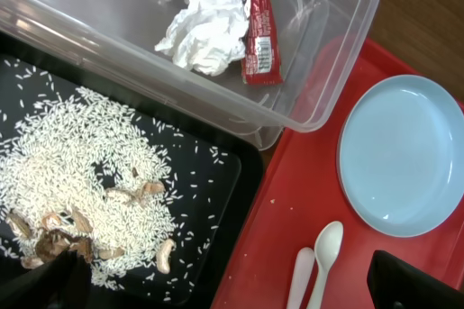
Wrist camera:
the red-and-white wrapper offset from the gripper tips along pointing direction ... 223 mm
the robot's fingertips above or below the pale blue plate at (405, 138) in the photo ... below
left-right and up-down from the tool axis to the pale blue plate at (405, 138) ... 215 mm to the right; 56 mm down
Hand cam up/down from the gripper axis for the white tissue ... up
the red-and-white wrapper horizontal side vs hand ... right
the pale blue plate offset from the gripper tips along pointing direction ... 261 mm
